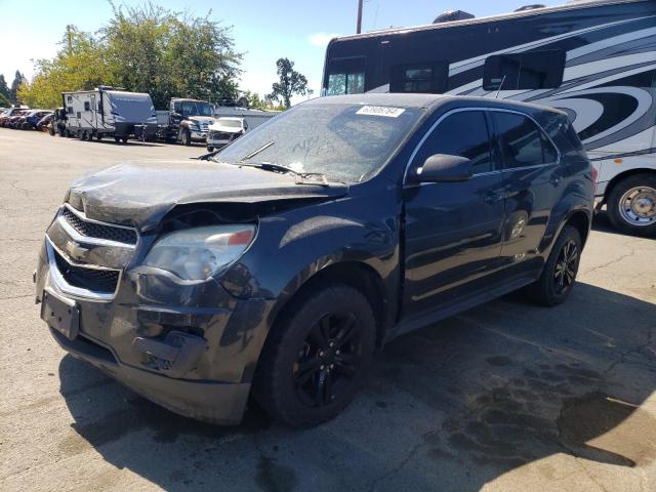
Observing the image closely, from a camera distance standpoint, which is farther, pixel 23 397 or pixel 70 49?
pixel 70 49

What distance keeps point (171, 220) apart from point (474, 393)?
84.3 inches

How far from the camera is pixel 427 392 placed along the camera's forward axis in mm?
3240

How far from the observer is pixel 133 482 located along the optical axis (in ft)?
7.45

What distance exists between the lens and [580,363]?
12.5 feet

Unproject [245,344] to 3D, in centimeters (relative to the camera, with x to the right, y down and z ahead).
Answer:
(-37, 44, 230)

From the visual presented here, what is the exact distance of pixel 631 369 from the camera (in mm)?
3758

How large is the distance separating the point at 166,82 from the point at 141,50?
3122 mm

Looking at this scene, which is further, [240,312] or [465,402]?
[465,402]

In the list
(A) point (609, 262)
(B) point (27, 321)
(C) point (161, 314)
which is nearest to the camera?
(C) point (161, 314)

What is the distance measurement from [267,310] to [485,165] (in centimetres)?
220

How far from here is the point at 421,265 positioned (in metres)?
3.19

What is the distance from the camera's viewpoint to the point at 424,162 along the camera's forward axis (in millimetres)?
3193

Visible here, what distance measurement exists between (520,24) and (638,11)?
1.76 m

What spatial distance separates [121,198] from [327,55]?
31.3 ft

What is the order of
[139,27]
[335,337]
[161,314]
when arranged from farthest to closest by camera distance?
[139,27] > [335,337] > [161,314]

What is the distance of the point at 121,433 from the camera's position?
8.52 ft

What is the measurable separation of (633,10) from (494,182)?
614cm

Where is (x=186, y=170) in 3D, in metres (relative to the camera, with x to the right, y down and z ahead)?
(-0.85, -0.45, 3.09)

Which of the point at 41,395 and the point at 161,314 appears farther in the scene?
the point at 41,395

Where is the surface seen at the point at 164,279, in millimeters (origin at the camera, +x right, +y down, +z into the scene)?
(-711, 145, 2250)

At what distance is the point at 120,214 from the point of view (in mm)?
2445

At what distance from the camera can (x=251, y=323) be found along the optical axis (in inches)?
90.1
